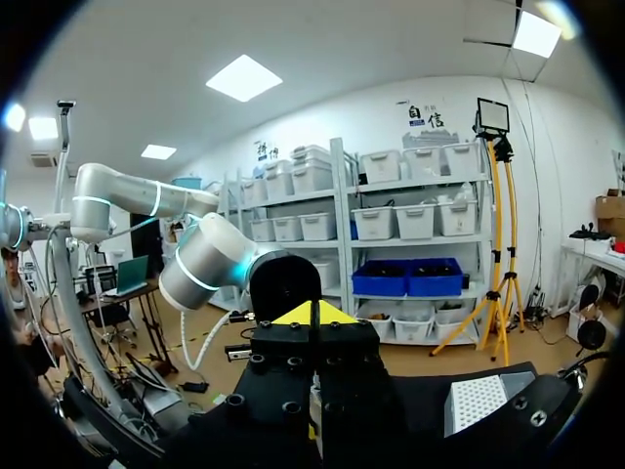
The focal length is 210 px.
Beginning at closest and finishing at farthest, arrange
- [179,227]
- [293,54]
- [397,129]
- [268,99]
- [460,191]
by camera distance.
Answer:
[460,191] < [293,54] < [397,129] < [268,99] < [179,227]

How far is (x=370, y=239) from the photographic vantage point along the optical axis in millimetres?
1489

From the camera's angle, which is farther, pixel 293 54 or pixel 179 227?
pixel 179 227

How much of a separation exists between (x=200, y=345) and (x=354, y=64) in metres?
3.20

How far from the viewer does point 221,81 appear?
1.52 m

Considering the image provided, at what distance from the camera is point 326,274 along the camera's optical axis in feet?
5.64

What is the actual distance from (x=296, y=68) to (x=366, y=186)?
138.6cm

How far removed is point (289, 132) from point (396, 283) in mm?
2144

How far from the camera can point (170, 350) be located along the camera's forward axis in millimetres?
1390

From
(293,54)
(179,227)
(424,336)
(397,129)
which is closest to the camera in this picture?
(424,336)

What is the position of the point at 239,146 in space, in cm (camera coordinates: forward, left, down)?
(286.1, 119.2, -126.8)

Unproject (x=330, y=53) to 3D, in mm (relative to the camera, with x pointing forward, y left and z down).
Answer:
(1375, -125, -1591)

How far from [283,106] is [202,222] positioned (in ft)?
8.38

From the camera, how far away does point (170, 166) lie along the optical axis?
3587mm

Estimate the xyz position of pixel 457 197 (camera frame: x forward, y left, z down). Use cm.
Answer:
(103.6, -85.7, -18.4)

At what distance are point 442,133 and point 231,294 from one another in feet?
10.77

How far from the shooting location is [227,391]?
102.1cm

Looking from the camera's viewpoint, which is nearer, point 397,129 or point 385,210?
point 385,210

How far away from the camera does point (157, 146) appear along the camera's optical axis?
2.50m

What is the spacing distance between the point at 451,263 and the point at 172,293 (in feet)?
6.25

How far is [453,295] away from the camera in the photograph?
116.0 cm

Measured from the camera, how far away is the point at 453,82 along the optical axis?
1.44 m

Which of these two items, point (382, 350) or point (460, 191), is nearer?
point (460, 191)
